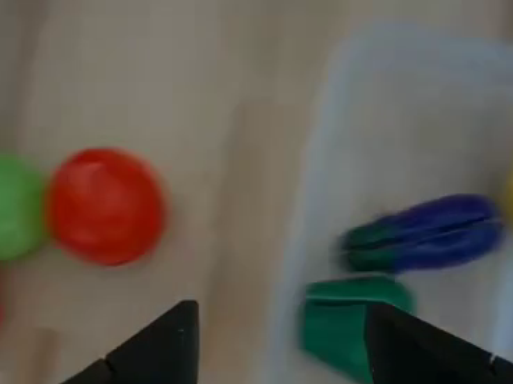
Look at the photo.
Input: which way would the round red toy tomato @ (104, 195) have to go, left or right, to be in the middle of the frame horizontally?
Output: right
Input: Is the width of the round red toy tomato @ (104, 195) under 6.3 centimeters? (Y/N)
Output: Y.
